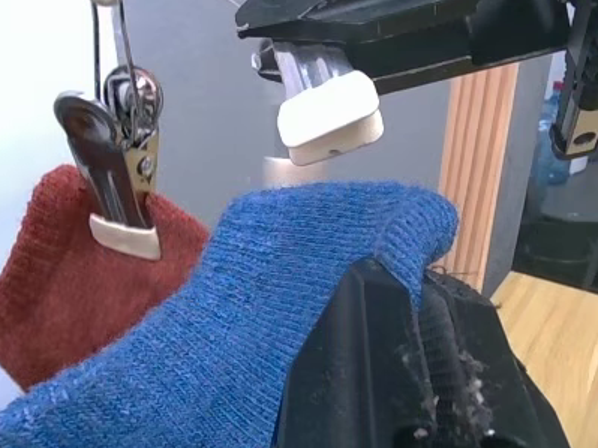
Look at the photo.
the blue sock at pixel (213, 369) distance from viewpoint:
3.9 in.
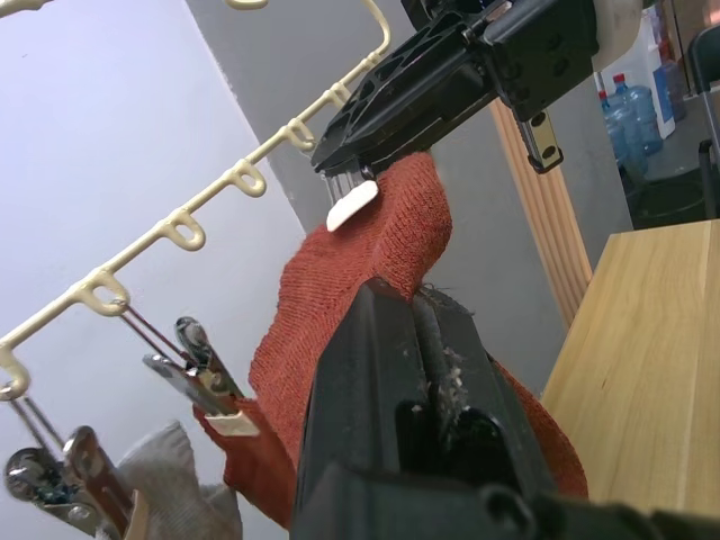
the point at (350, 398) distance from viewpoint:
2.5 in.
